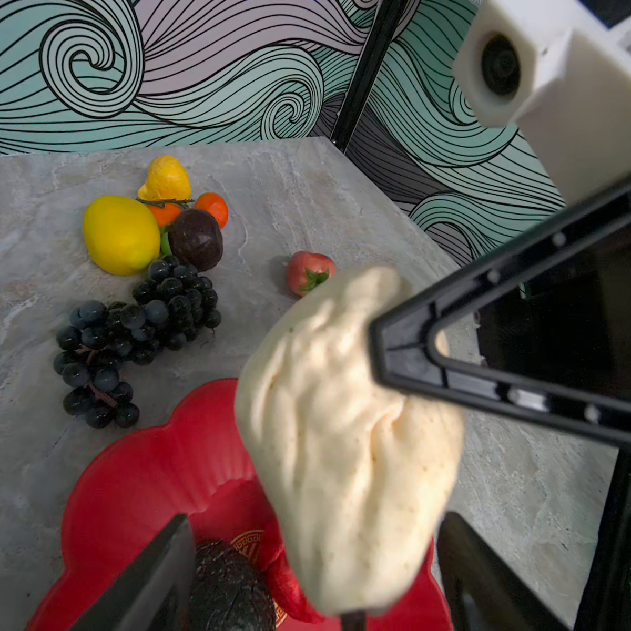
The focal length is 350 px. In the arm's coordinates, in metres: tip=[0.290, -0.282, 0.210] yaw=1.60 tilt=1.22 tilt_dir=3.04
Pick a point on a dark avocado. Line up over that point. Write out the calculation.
Dark avocado: pixel (230, 594)
Going straight down, the gripper lands at: (316, 522)
Gap right in the picture: about 0.003 m
Gap up in the picture: about 0.000 m
Picture right, in the arm's axes = (cos(yaw), sin(yaw)) = (cos(1.60), sin(1.60)) = (-0.029, 1.000)
Picture up, in the arm's axes = (-sin(yaw), cos(yaw)) = (-1.000, -0.029)
Move = gap right * picture right + gap up * picture up = 0.003 * (-0.029, 1.000) + 0.000 * (-1.000, -0.029) = (0.000, 0.003) m
Goal = tip + move = (0.290, -0.282) + (0.000, 0.003) = (0.290, -0.279) m
Length of the move = sqrt(0.000^2 + 0.003^2) = 0.003 m
Already lined up (within 0.02 m)? 0.003 < 0.02, so yes
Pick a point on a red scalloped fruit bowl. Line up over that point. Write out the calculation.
Red scalloped fruit bowl: pixel (181, 467)
Going straight down, the gripper lands at: (316, 522)
Gap right in the picture: about -0.040 m
Gap up in the picture: about 0.072 m
Picture right, in the arm's axes = (cos(yaw), sin(yaw)) = (cos(1.60), sin(1.60)) = (-0.029, 1.000)
Picture up, in the arm's axes = (-sin(yaw), cos(yaw)) = (-1.000, -0.029)
Move = gap right * picture right + gap up * picture up = -0.040 * (-0.029, 1.000) + 0.072 * (-1.000, -0.029) = (-0.071, -0.042) m
Goal = tip + move = (0.290, -0.282) + (-0.071, -0.042) = (0.219, -0.324) m
Length of the move = sqrt((-0.071)^2 + (-0.042)^2) = 0.082 m
Already lined up (within 0.02 m)? 0.082 >= 0.02, so no
